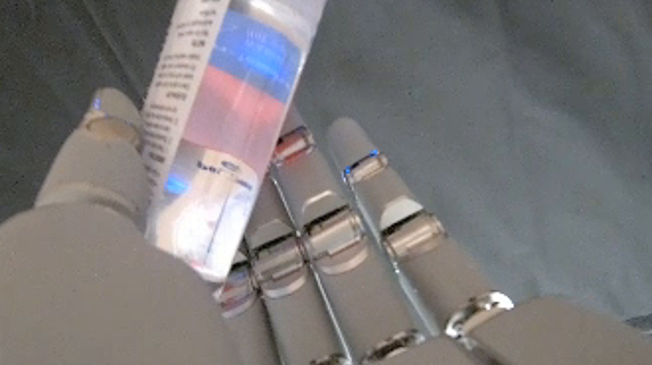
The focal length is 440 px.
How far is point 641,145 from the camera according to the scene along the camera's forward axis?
592mm

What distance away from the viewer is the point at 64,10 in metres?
0.489

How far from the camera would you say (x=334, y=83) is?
0.544 m

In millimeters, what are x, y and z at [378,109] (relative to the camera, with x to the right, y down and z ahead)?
(58, -76, 559)

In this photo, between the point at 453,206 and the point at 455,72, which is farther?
the point at 453,206

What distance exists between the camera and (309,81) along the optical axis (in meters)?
0.542

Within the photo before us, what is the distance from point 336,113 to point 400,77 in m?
0.079

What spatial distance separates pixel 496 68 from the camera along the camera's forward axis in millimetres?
546

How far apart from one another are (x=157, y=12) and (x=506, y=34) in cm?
38.0

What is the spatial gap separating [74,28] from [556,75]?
54.4cm

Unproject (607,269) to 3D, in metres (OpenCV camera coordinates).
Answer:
(0.385, 0.117, 0.667)

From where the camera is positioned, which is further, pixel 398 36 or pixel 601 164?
pixel 601 164

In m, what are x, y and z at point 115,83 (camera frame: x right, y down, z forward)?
(-0.257, -0.110, 0.525)

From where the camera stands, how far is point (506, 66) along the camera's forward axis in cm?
54.6

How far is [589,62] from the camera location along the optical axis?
0.550 metres

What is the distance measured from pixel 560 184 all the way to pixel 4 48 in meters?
0.696

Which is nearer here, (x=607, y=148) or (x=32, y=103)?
(x=32, y=103)

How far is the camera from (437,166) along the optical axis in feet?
1.947

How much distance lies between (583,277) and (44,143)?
2.510ft

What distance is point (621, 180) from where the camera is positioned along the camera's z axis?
0.609 m

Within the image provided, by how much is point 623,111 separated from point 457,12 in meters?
0.225
